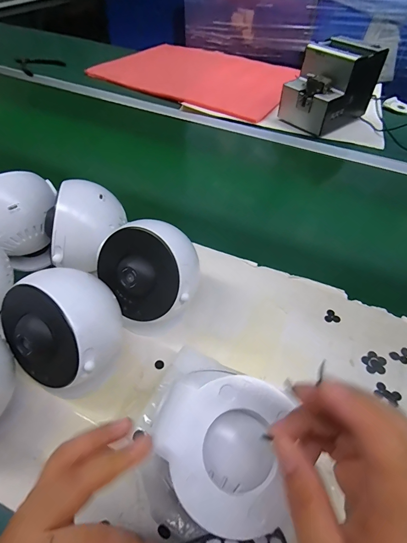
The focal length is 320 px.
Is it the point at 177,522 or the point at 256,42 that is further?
the point at 256,42

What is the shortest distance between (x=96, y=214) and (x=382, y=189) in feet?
3.38

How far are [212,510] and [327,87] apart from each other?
2.491 feet

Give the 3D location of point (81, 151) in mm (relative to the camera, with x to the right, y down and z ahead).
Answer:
(-521, -515, 1364)

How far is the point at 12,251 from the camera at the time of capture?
383 millimetres

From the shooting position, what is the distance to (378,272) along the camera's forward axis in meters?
1.18

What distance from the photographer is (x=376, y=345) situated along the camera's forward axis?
1.231 feet

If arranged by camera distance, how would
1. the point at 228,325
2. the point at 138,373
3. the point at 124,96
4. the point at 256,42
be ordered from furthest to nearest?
the point at 256,42
the point at 124,96
the point at 228,325
the point at 138,373

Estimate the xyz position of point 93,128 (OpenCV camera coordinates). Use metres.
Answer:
(-0.430, -0.561, 1.248)

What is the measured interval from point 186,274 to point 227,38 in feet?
3.36

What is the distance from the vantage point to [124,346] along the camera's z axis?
361mm

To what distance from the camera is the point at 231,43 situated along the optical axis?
1.02m

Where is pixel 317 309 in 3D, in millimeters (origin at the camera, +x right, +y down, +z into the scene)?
(145, 49, 404)

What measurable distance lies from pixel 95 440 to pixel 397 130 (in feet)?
2.75

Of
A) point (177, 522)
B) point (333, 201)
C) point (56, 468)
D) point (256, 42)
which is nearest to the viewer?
point (56, 468)

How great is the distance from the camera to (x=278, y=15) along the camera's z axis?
0.94m

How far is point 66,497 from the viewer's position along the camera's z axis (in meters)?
0.17

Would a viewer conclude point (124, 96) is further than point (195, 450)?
Yes

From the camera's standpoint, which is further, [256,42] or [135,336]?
[256,42]

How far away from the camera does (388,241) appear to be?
1131mm

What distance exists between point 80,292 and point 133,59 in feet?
3.36

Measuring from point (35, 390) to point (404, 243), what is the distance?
119.7cm

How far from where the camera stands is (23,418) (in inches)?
12.10
